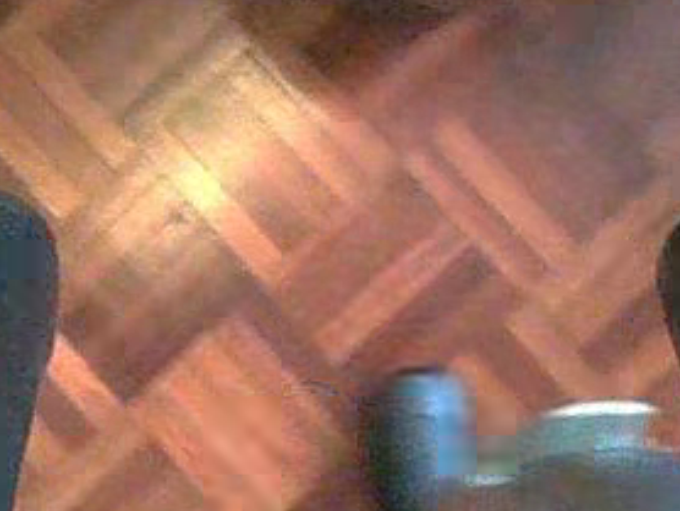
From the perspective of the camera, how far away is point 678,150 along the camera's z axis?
2.076 ft

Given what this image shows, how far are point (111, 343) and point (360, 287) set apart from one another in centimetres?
16.4

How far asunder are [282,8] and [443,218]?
6.60 inches

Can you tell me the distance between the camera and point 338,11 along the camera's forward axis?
2.036 ft

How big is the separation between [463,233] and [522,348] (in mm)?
81

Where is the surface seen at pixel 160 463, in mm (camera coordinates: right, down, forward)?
(-115, 132, 634)

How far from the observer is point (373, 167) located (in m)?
0.63

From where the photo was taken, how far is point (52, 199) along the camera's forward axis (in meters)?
0.63

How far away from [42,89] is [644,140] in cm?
38.2

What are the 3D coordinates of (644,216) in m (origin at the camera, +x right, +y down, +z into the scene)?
(0.190, -0.025, 0.635)

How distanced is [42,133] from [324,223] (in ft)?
0.62

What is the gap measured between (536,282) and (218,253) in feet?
0.66

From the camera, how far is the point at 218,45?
0.62 meters

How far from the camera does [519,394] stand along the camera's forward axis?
63.7 centimetres

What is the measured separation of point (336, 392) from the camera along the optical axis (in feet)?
2.08

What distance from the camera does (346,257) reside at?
634mm

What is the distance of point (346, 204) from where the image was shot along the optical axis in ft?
2.08

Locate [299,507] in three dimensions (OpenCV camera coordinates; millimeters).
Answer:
(-26, 158, 631)
